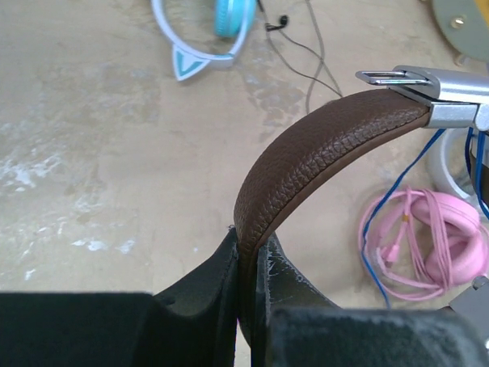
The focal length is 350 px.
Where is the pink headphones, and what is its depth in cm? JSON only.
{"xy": [458, 259], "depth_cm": 55.6}
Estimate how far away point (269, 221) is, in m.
0.109
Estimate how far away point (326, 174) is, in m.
0.107
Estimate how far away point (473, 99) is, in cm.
10.7
